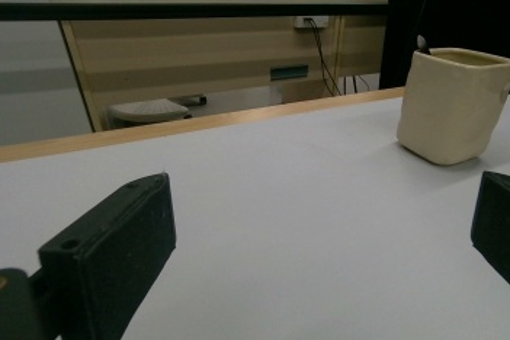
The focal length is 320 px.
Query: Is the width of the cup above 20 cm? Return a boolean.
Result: False
